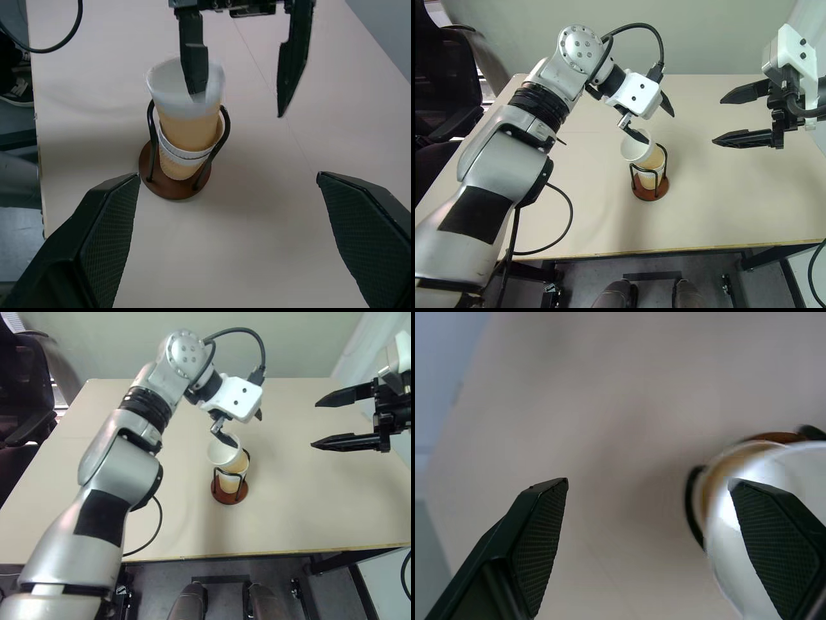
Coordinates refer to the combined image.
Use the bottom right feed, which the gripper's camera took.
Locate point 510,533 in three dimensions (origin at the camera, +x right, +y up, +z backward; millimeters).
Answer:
(-27, -16, -61)

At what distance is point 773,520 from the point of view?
0.074 meters

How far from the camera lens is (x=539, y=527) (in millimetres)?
71

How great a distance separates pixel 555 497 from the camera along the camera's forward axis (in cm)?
8.6

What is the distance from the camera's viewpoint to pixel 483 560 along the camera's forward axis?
0.055m

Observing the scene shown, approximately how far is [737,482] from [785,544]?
0.032 meters

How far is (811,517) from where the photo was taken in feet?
0.218

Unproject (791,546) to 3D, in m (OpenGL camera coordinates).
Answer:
(0.046, -0.021, -0.067)

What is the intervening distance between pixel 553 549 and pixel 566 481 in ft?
0.087

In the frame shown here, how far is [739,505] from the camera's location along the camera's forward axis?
95mm

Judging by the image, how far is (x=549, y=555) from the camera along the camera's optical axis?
0.080 meters

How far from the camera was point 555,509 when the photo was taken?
0.284ft

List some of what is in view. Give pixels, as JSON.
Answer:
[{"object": "top cup", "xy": [723, 511]}]

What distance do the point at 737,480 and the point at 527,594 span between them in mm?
82
